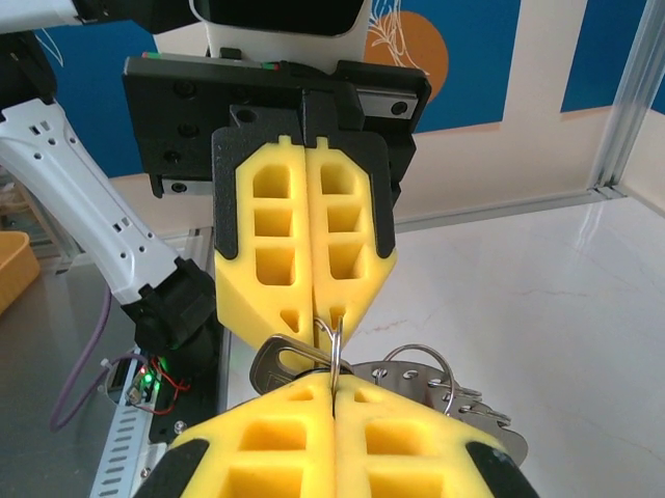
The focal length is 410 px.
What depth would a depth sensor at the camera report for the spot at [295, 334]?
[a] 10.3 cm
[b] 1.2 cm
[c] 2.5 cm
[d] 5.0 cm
a
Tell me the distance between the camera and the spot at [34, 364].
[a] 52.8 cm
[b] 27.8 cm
a
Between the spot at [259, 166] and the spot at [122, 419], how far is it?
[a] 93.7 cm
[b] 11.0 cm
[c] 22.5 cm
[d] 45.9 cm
d
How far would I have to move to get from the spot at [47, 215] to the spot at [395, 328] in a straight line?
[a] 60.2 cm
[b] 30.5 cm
a
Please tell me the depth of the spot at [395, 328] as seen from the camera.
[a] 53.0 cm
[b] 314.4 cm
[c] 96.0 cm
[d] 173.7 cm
a
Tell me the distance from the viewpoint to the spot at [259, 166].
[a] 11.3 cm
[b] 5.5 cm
a
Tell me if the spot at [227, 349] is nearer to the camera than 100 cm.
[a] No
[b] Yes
b
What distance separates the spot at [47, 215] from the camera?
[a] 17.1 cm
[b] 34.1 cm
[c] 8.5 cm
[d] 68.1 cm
d
